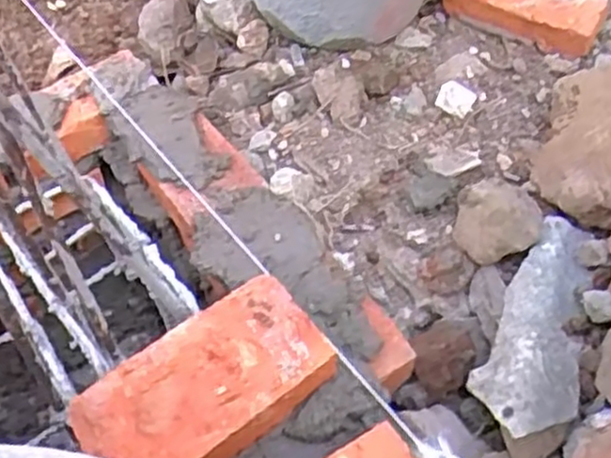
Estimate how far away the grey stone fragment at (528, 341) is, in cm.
56.3
